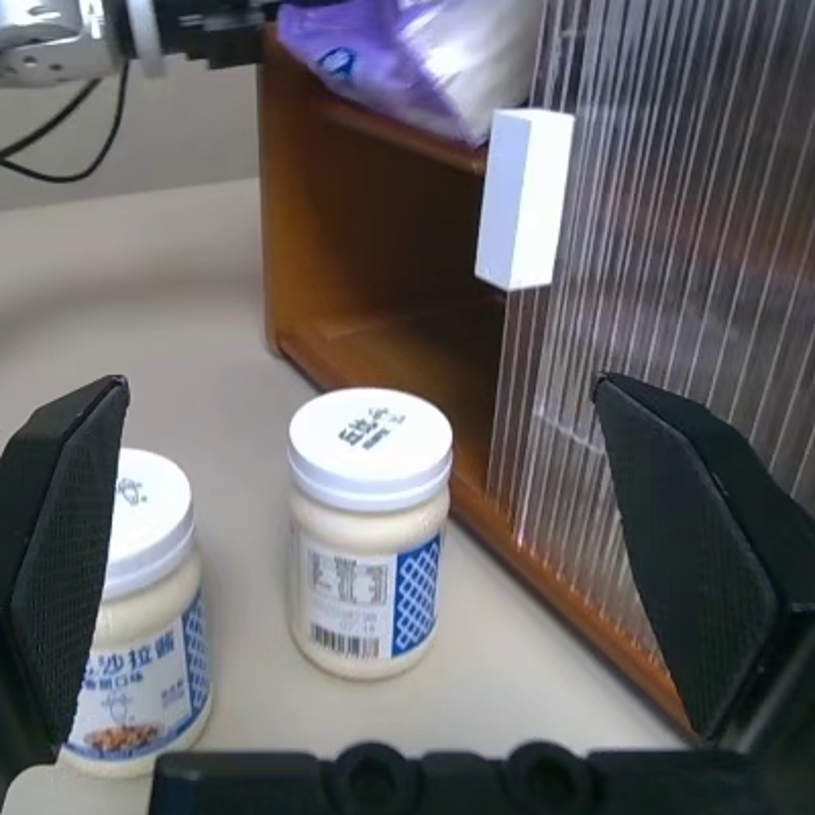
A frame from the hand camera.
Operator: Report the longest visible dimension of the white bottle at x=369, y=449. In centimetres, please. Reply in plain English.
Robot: Based on the photo, the length of the white bottle at x=369, y=449 is estimated at 9.4cm.
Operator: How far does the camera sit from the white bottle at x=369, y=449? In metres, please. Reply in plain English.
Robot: From where the picture was taken, the white bottle at x=369, y=449 is about 0.239m away.
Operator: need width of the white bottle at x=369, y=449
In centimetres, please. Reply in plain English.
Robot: A gripper closing on the white bottle at x=369, y=449 needs an opening of about 4.6cm.
